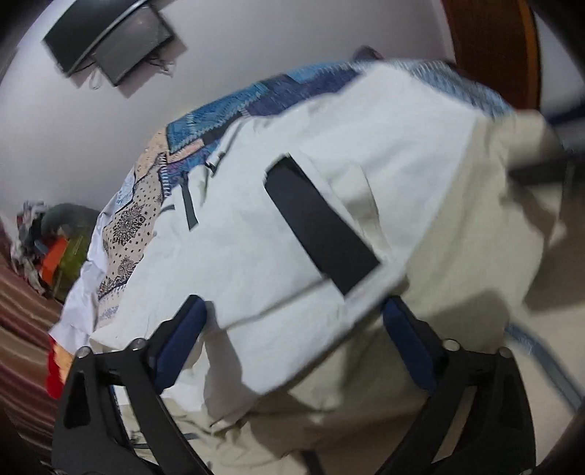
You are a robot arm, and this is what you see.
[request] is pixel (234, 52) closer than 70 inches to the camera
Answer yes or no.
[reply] yes
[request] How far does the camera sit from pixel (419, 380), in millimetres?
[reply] approximately 60 millimetres
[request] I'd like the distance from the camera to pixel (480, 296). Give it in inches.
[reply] approximately 3.3 inches
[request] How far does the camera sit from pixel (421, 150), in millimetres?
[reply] approximately 125 millimetres
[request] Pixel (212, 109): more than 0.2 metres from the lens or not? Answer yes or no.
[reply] yes
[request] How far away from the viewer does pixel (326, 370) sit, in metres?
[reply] approximately 0.104 metres
